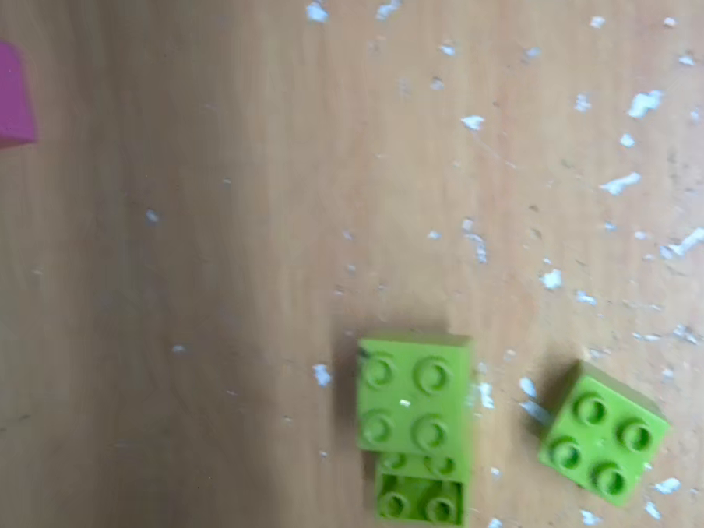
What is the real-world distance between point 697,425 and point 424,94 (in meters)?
0.142

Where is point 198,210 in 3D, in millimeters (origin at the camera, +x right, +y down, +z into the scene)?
(-52, -17, 213)

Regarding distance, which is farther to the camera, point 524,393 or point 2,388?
point 2,388

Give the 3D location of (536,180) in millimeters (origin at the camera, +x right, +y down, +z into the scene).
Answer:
(63, -27, 171)

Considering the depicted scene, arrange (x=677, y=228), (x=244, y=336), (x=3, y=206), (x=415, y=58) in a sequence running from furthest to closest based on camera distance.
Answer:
(x=3, y=206) → (x=244, y=336) → (x=415, y=58) → (x=677, y=228)

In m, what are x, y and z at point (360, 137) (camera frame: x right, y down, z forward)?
(0.005, -0.040, 0.191)

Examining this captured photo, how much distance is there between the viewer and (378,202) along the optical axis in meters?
0.190

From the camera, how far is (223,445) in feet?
0.707

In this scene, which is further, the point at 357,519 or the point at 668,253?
the point at 357,519

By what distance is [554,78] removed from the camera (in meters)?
0.167

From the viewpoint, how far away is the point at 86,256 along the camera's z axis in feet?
0.753

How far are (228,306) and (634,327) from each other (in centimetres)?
14.7

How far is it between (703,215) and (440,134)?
9.2 cm

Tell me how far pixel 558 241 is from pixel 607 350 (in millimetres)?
39

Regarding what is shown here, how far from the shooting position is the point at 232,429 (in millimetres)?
214

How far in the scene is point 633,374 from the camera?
0.531 feet

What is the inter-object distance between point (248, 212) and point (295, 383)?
6.1 cm

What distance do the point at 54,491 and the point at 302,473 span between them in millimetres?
106

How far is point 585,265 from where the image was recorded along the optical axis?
0.545 ft

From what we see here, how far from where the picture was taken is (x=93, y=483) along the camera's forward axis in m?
0.236

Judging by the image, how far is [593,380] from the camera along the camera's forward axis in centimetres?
14.9

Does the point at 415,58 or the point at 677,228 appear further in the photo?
the point at 415,58

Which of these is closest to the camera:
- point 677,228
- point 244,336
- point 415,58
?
point 677,228
